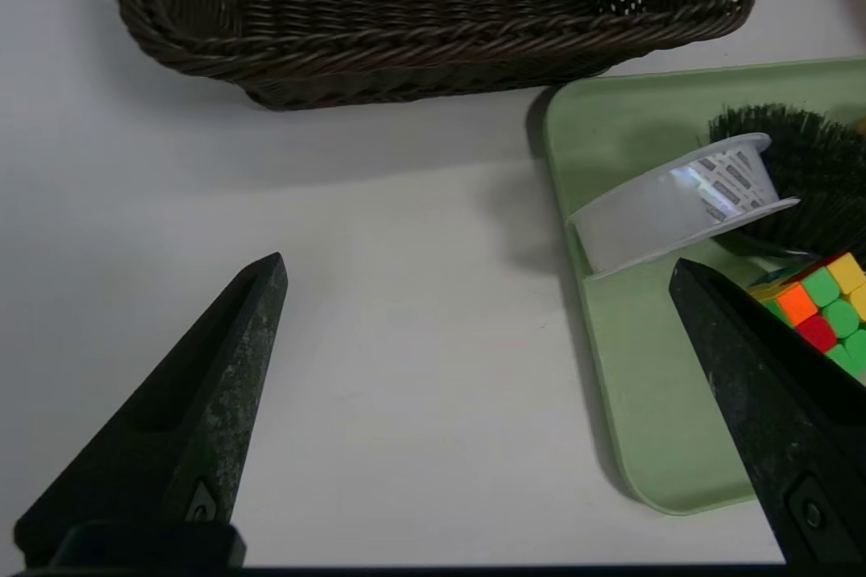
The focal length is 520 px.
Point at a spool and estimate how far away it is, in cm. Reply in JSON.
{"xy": [680, 210], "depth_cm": 22.7}
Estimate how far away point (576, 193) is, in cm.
32.5
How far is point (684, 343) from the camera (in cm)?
31.4
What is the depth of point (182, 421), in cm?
7.5
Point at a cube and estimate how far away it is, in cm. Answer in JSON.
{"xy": [832, 308], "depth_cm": 26.9}
